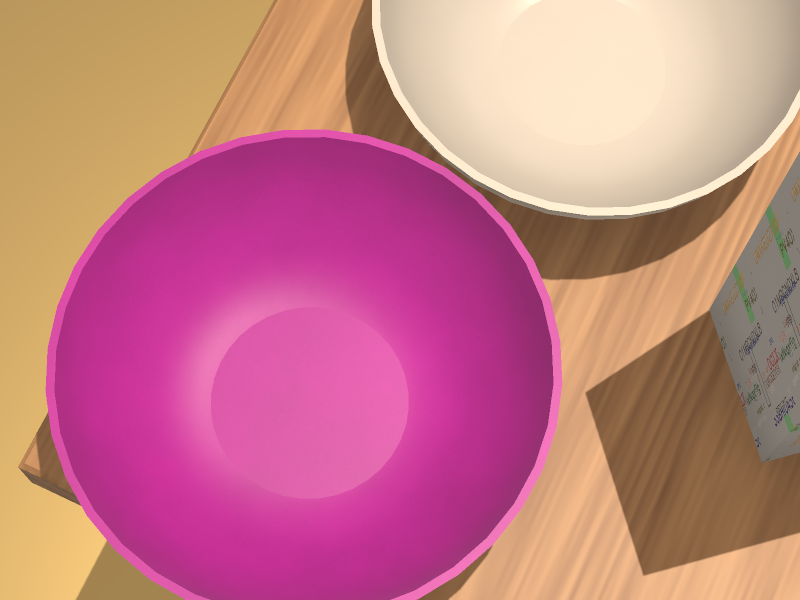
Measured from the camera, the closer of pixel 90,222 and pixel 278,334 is pixel 278,334.
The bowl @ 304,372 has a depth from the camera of 25.3 inches.
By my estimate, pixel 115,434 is 24.2 inches from the camera.
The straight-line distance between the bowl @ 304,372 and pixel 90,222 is 36.9 inches.
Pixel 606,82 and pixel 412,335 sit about 5.1 inches from each other.
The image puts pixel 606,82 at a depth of 26.8 inches.
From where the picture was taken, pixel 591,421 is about 25.3 inches away.
